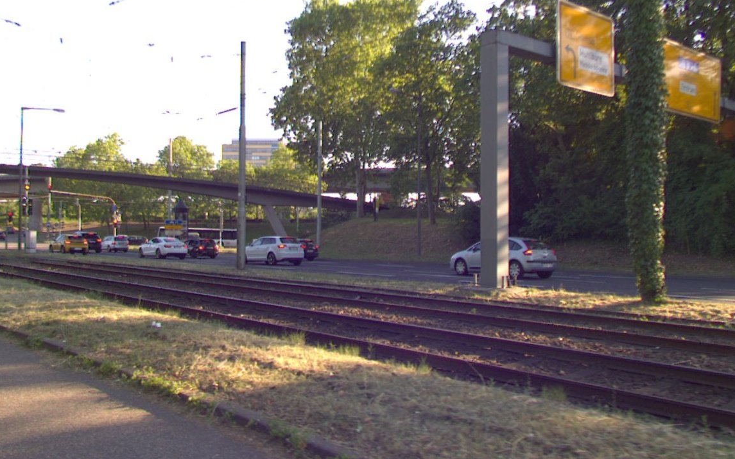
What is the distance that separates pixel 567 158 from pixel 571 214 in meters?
3.71

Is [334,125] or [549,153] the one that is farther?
[334,125]

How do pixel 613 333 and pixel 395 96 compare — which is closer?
pixel 613 333

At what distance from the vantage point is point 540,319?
11.7m

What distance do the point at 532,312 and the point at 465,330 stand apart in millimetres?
2090

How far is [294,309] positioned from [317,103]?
140 feet

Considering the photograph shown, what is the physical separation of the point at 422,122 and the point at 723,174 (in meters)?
17.9

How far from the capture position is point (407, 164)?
145 ft

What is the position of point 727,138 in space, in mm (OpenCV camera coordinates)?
(17343, -4272, 32423)

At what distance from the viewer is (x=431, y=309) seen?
13.3 metres

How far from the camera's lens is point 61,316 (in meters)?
10.00

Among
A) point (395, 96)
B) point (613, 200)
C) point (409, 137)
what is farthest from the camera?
point (409, 137)

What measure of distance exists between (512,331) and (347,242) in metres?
39.5

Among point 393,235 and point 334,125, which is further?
point 334,125

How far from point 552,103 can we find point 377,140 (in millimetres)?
16191

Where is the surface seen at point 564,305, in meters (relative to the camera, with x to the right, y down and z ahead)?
(3.75, 1.41, 12.65)

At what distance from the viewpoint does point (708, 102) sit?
21111 mm

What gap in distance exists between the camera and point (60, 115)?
44.5 metres

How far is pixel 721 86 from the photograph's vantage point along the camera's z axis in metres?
21.8

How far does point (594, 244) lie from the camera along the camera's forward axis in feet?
112

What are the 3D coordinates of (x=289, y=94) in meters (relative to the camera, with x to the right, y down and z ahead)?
(-6.58, -11.01, 53.09)

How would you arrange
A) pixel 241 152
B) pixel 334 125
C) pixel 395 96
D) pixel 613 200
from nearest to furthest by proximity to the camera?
pixel 241 152, pixel 613 200, pixel 395 96, pixel 334 125

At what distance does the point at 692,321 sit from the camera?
10.7 meters
